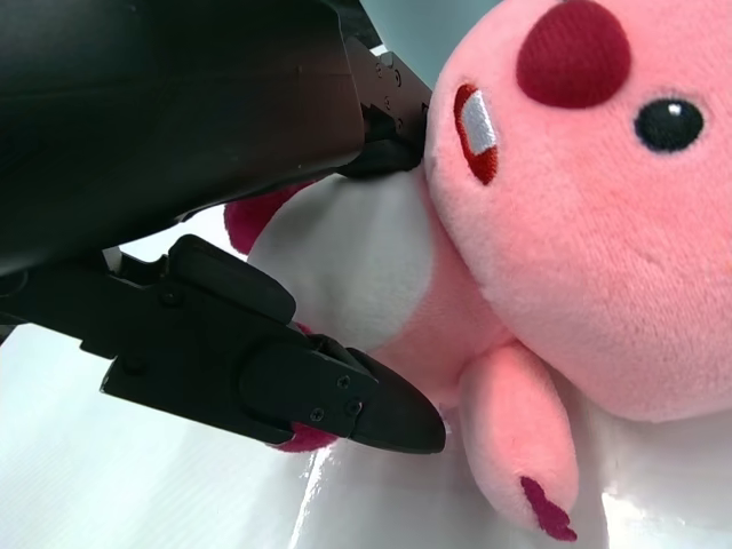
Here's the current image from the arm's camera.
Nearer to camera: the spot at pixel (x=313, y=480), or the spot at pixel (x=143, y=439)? spot at pixel (x=313, y=480)
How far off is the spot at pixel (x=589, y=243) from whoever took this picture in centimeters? 8.6
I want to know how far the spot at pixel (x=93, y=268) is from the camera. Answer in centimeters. 7.3
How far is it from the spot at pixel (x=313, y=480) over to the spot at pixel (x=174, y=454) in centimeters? 7.9
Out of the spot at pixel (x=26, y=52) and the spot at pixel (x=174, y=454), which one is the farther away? spot at pixel (x=174, y=454)
